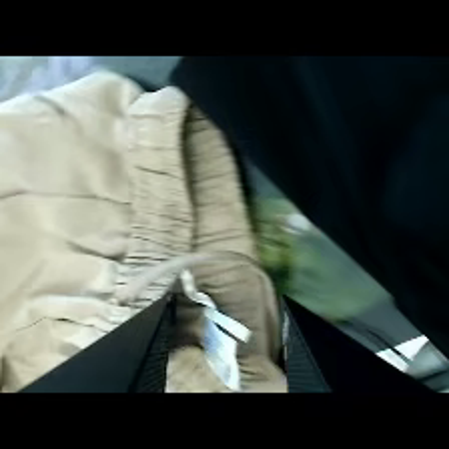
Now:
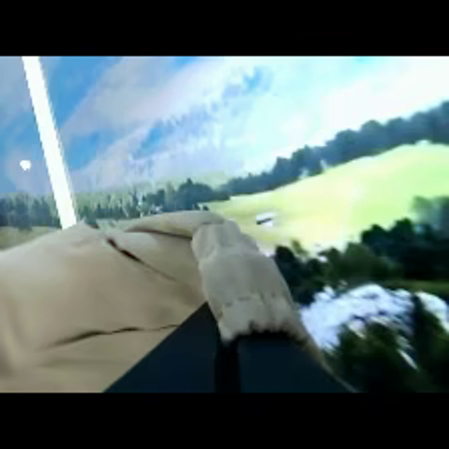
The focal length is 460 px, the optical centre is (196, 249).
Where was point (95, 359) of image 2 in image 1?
out of view
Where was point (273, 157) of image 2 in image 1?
out of view
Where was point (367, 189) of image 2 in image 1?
out of view
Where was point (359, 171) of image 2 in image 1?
out of view
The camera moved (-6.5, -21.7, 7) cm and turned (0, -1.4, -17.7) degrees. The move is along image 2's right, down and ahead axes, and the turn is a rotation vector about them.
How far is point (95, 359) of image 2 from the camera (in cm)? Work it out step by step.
In image 1: out of view, so can't triangulate
Depth ~ 31.0 cm
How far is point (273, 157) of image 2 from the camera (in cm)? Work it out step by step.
In image 1: out of view, so can't triangulate
Depth ~ 27.0 cm
